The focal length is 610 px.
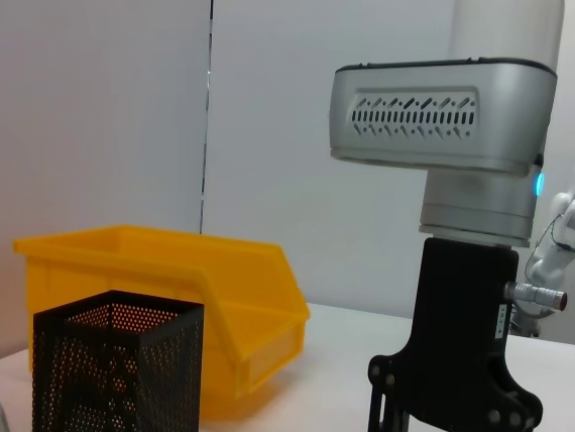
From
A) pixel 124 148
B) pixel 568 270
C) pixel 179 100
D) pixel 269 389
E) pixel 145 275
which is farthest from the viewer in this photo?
pixel 568 270

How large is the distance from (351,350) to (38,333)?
0.39m

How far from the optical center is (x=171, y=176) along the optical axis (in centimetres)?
82.9

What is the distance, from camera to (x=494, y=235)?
0.26 m

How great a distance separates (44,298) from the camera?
0.52 metres

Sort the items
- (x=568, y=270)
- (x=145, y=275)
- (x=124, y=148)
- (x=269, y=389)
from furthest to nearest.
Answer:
(x=568, y=270) → (x=124, y=148) → (x=269, y=389) → (x=145, y=275)

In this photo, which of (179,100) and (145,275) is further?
(179,100)

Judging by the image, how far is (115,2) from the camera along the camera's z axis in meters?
0.69

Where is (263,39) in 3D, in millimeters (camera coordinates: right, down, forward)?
(-33, -244, 851)

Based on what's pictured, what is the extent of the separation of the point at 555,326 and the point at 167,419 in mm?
2277

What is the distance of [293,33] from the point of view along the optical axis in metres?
0.84

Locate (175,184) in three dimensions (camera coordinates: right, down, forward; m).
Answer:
(-0.153, -0.043, 0.839)

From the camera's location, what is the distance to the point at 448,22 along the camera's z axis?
77.3cm

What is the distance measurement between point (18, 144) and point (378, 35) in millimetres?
460

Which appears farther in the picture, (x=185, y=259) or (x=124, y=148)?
(x=124, y=148)

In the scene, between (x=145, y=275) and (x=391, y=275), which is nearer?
(x=145, y=275)

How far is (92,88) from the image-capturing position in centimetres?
66.9

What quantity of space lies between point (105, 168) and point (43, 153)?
0.310 ft

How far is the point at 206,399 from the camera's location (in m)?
0.47

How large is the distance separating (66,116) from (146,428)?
0.40 m

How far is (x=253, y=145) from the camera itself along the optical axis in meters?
0.87

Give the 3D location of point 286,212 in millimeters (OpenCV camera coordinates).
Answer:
(-1, -5, 868)

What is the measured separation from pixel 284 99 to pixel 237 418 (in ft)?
1.59
